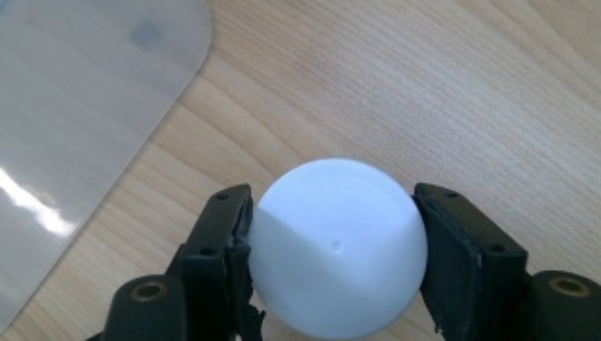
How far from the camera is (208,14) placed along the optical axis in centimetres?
17.4

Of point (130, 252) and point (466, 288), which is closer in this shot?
point (466, 288)

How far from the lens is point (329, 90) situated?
166mm

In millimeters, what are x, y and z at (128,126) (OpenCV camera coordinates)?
(-69, -17, 166)

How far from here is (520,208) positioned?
156 millimetres

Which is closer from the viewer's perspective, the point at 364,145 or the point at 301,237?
the point at 301,237

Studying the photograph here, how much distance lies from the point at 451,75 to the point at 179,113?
0.11m

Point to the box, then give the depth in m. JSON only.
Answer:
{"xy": [38, 101], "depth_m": 0.168}

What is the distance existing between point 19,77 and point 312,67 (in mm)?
121

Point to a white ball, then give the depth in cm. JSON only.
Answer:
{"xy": [337, 250], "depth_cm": 8.5}

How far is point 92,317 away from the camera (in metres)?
0.15

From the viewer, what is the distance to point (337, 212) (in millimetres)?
87

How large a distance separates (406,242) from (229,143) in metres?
0.10

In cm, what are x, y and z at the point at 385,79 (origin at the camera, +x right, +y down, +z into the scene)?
(3.4, -3.6, 16.6)

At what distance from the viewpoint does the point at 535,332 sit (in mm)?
61

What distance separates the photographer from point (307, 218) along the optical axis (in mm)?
87

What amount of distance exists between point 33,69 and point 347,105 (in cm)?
13.0

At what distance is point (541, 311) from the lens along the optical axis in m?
0.06
